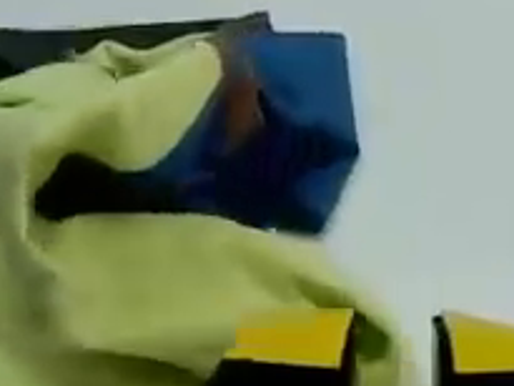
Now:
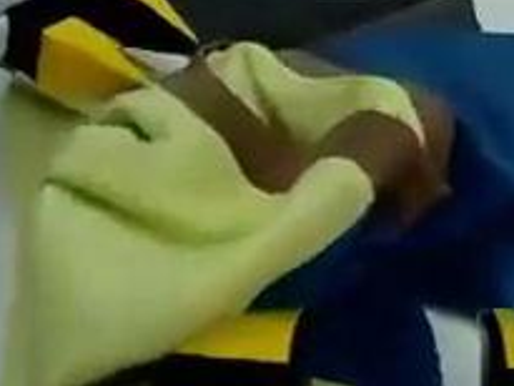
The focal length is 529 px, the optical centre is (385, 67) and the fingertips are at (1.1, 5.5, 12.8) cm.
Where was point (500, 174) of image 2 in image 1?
[292, 123]
